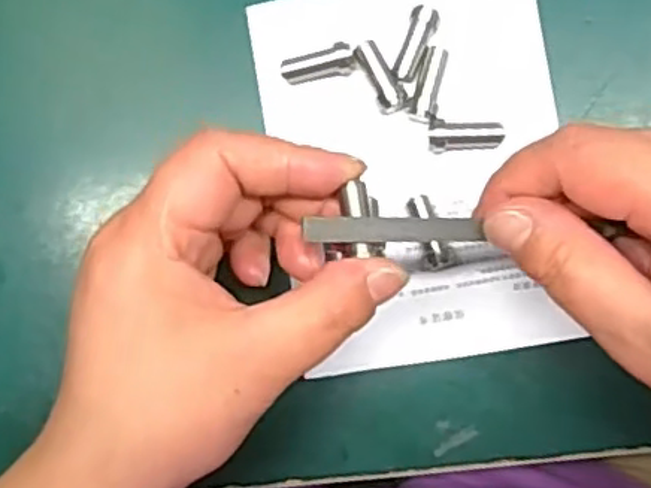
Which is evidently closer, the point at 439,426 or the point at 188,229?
the point at 188,229

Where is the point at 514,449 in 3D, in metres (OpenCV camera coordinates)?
(0.067, 0.073, 0.302)

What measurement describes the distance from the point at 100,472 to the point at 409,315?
0.404 ft

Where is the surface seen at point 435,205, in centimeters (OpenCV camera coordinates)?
(3.9, -1.4, 30.4)

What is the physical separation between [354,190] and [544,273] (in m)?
0.058

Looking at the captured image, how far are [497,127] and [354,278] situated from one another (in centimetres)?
9.6

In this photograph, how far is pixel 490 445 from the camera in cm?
30.3

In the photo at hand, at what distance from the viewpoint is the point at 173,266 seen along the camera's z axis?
8.99 inches

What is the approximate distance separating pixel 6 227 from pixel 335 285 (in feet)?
0.498

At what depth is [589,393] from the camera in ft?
0.985

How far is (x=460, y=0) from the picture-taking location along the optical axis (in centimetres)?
30.8

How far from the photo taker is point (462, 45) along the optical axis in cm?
30.7

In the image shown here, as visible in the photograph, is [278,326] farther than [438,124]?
No

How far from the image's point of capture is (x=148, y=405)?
22.7 cm

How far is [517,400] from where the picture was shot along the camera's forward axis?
0.302 metres

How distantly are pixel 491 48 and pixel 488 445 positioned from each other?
14.3cm

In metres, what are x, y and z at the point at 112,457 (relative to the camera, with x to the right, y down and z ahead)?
(-0.057, 0.058, 0.230)

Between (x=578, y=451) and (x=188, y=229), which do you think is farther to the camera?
(x=578, y=451)

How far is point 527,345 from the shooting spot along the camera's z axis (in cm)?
30.1

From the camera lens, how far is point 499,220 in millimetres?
238
